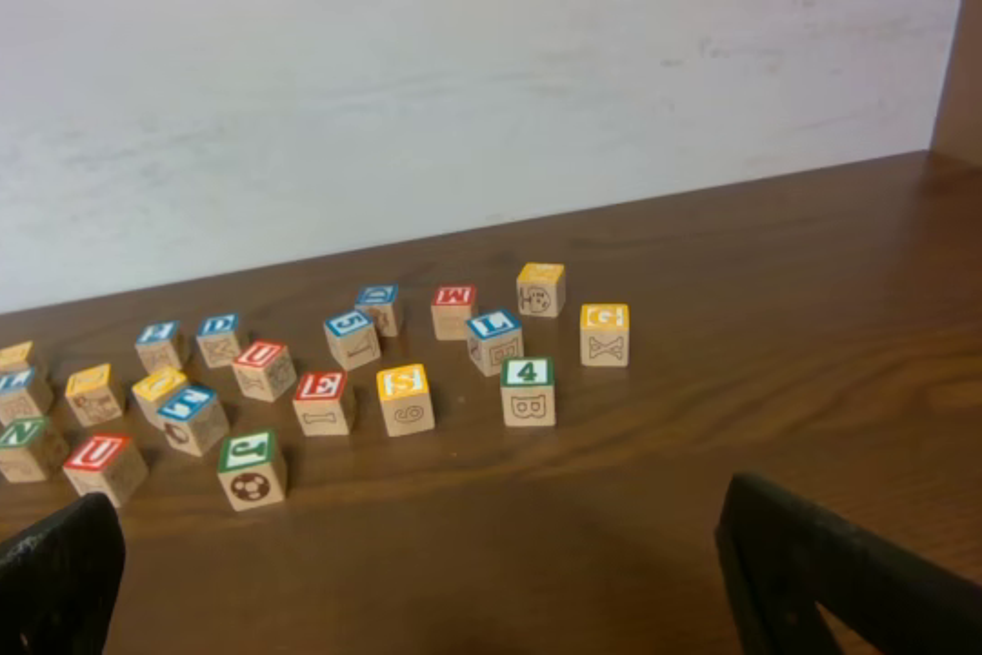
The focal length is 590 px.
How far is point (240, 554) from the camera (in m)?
0.308
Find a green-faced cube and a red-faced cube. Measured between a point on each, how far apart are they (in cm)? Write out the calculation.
Green-faced cube: pixel (528, 372), depth ≈ 34.9 cm
Red-faced cube: pixel (108, 470), depth ≈ 34.3 cm
Gap across the image ≈ 25.3 cm
Depth gap = 34.9 − 34.3 = 0.6 cm
Straight-line distance = √(gap across the image² + depth gap²) = √(25.3² + 0.6²) = 25.3 cm
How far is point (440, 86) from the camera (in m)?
0.544
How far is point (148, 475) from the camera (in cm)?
37.4
